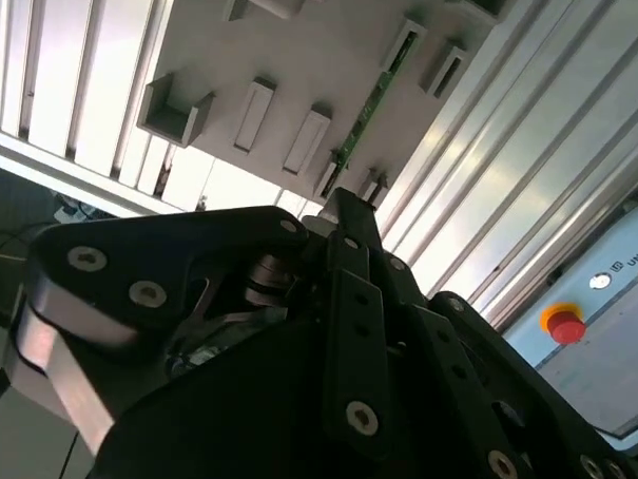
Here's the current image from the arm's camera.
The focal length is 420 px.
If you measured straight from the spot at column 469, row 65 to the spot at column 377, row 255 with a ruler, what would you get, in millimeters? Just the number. 235
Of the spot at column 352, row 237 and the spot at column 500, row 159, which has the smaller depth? spot at column 352, row 237
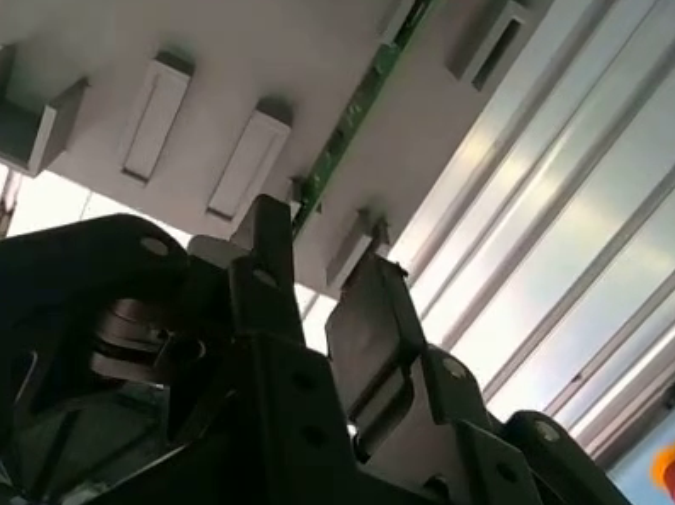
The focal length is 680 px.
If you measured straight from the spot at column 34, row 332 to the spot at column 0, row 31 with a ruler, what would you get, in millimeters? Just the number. 246
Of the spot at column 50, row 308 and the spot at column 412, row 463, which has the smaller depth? spot at column 50, row 308
